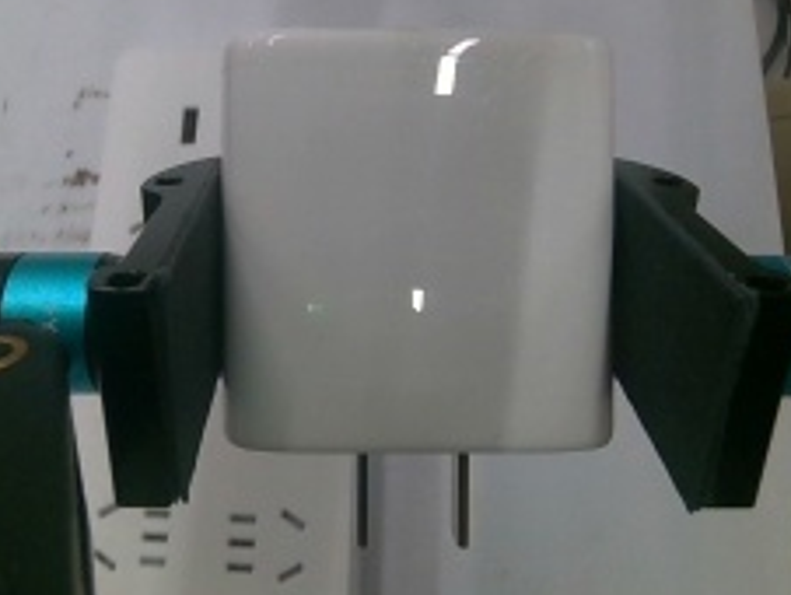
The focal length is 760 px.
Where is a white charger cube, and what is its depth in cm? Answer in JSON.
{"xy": [418, 141], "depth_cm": 9.0}
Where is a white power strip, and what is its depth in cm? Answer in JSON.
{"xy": [232, 561], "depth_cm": 20.9}
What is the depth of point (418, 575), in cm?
22.7
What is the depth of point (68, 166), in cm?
28.0
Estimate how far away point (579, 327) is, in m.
0.093
